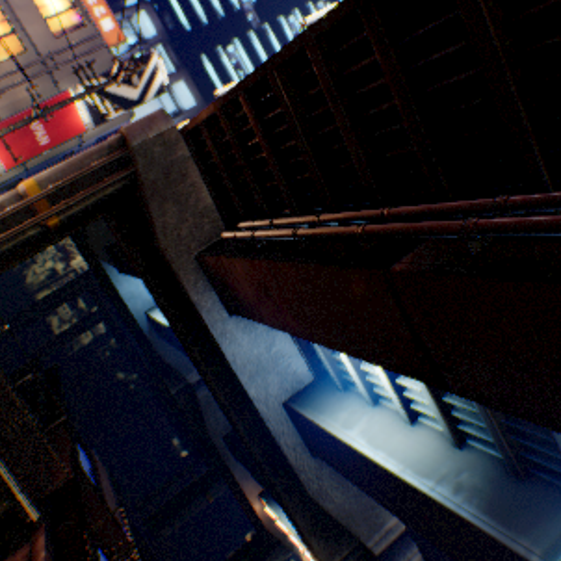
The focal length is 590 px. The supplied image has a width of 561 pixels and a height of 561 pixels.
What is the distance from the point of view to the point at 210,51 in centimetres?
5768

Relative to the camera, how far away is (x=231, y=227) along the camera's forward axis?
58.8 ft

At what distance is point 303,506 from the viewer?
21.2 metres

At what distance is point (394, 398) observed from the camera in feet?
47.2

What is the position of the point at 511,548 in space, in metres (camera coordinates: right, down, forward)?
(3.79, 4.33, 10.12)

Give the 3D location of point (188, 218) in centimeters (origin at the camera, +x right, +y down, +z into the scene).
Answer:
(-272, -192, 1756)

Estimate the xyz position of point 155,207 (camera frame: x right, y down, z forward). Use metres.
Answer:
(-3.63, -2.20, 17.17)

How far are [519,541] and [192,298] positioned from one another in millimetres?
10731

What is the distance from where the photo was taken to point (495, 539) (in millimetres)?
10494

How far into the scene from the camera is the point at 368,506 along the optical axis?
20503mm

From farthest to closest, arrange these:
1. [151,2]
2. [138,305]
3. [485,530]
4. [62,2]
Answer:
[151,2], [138,305], [62,2], [485,530]

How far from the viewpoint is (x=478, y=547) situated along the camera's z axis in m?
11.4

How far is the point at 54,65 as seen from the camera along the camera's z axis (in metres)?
26.6

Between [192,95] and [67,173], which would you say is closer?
[67,173]

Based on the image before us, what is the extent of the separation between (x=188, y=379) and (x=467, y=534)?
34836 mm

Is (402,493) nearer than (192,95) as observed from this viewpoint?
Yes

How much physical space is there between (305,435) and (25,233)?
10359 millimetres

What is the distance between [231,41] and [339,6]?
5470cm

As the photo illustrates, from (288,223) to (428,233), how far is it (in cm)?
573

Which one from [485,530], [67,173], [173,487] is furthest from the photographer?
[173,487]

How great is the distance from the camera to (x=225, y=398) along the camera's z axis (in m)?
19.9

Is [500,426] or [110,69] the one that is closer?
[500,426]

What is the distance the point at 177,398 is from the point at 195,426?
266 centimetres
